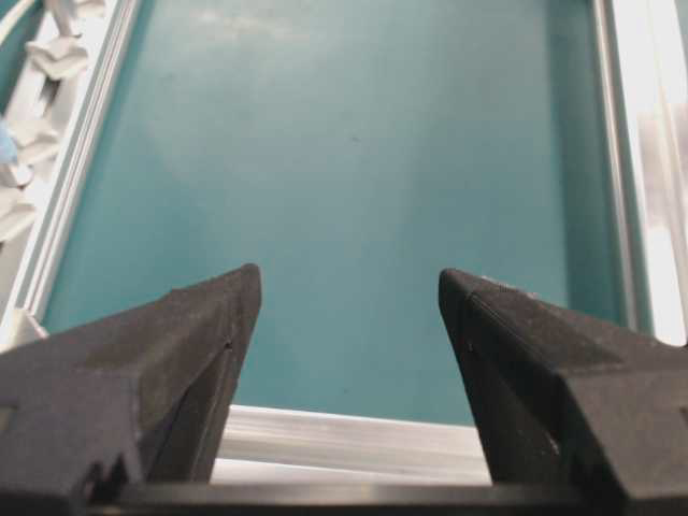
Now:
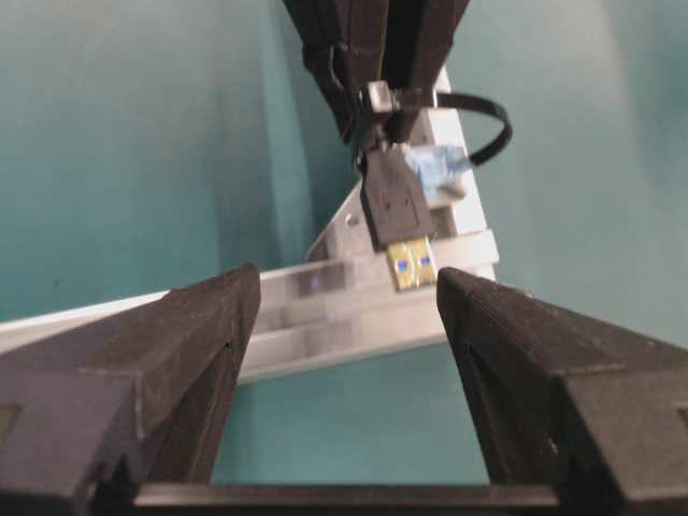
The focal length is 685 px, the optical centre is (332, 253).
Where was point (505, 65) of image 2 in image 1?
out of view
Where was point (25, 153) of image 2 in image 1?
[339, 274]
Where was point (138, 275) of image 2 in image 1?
[413, 402]
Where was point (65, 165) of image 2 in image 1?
[369, 292]
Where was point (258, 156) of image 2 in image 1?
hidden
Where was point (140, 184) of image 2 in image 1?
[428, 325]
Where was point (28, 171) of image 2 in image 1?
[339, 289]
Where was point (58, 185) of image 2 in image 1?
[361, 307]
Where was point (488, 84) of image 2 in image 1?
out of view
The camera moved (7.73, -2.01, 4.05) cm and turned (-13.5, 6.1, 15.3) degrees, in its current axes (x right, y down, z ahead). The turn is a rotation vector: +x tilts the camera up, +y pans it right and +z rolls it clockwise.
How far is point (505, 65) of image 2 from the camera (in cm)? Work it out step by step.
Match in image 1: out of view, so can't triangulate
Depth by eye ≈ 27.3 cm
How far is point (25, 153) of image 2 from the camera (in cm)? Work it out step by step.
Match in image 1: (339, 274)
Lens distortion: small
Corrected for the turn = (339, 274) rotated by (13.5, -6.1, -15.3) degrees = (249, 119)
Parallax in x = 249 - 25 = 224 px
Pixels from centre = 249 - 332 = -83 px
Depth = (focal length · move right - pixels from centre · move ahead) / parallax = (685 · 7.73 - (-83) · 4.05) / 224 = (5295.05 - (-336.15)) / 224 = 5631.2 / 224 = 25.1 cm
